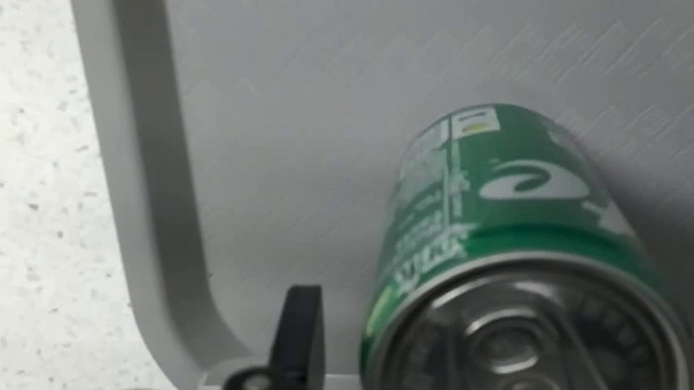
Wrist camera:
line length the grey tray located at (334, 6) to the spot at (131, 243) (m) = 0.09
lens-to-spot at (570, 55) distance (m) = 0.19
farther one between the green soda can located at (519, 213) and the grey tray located at (334, 6) = grey tray
the spot at (509, 76) depth (from camera) (m) = 0.20
